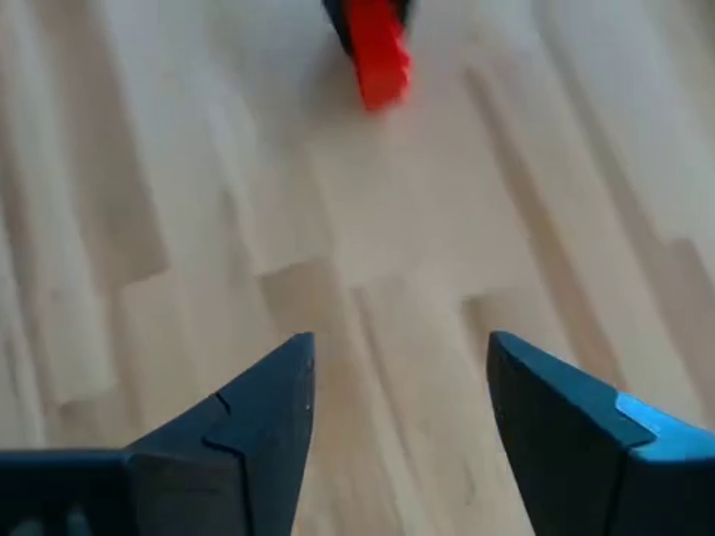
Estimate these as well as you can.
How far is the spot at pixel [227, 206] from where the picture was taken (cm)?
The camera is 26.1 cm from the spot at pixel [227, 206].

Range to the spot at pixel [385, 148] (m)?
Roughly 0.256 m.

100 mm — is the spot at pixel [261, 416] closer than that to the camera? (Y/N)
Y

